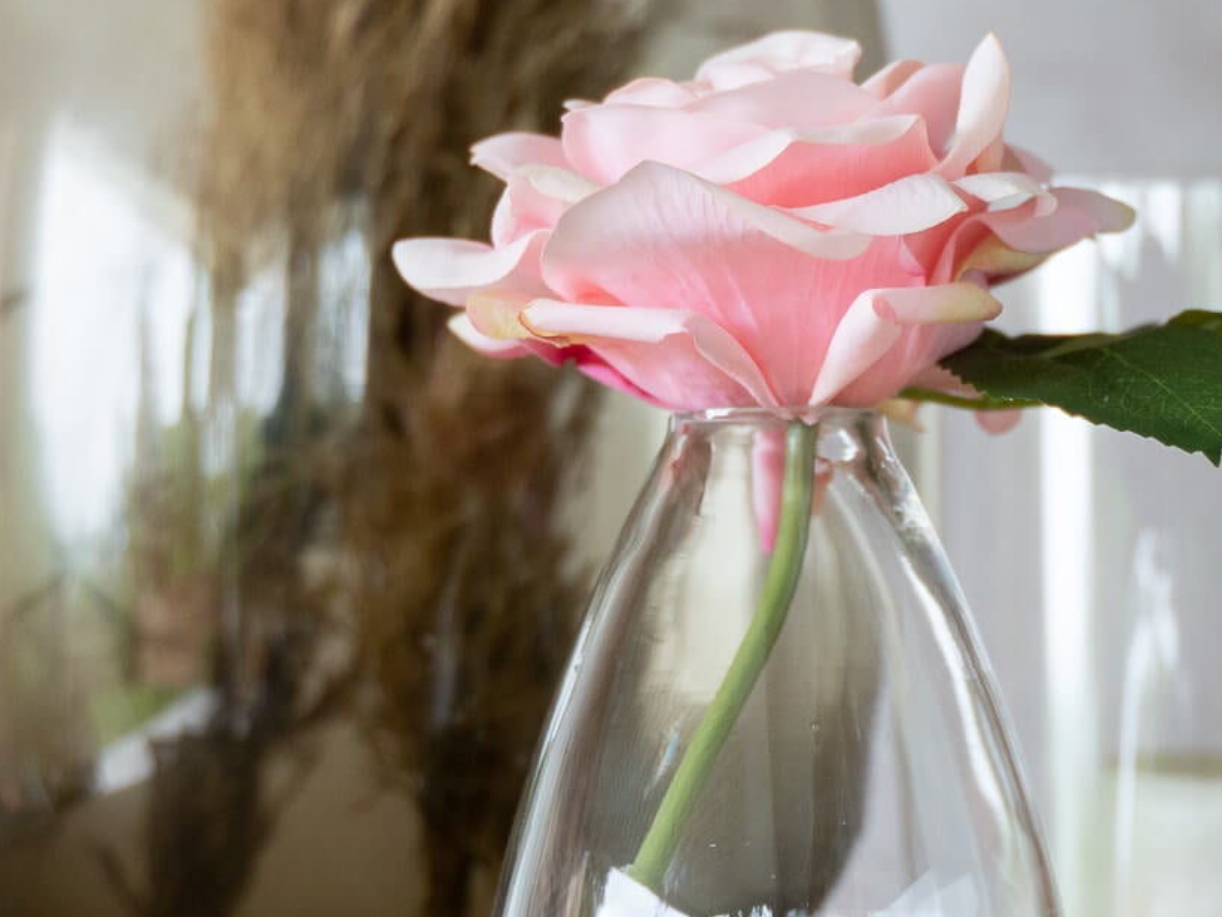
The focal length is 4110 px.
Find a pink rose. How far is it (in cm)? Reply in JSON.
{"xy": [758, 229], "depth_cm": 62.9}
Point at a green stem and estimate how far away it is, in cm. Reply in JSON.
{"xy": [698, 742], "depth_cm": 65.2}
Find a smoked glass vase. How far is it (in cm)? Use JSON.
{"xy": [240, 337], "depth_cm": 79.4}
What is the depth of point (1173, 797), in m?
0.81
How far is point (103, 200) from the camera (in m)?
0.81
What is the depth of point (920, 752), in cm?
65.9
